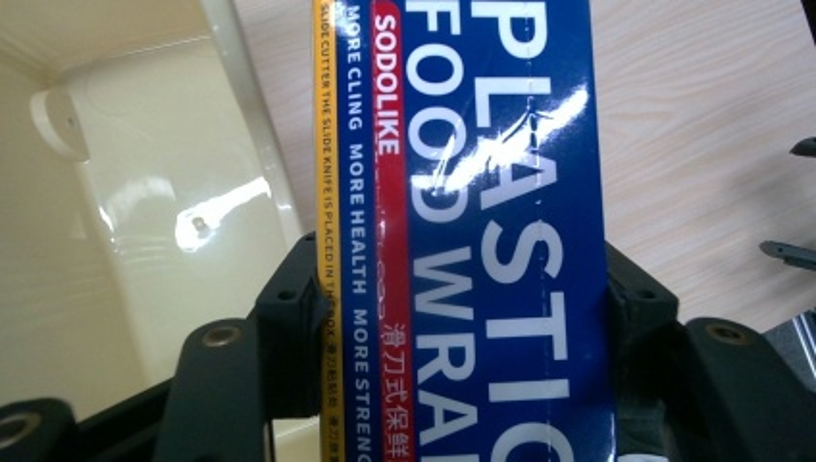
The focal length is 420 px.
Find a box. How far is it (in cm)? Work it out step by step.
Location: (462, 231)
Edge pixels: (326, 235), (603, 226)
Size in the image = sqrt((603 - 326)^2 + (235 - 226)^2) = 277 px
Real size ≈ 5.4 cm
Depth = focal length * real size / size in the image = 420 * 5.4 / 277 = 8.2 cm
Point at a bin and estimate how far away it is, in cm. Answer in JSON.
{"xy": [145, 193], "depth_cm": 32.2}
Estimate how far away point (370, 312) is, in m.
0.079
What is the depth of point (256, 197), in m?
0.336
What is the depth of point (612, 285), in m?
0.080
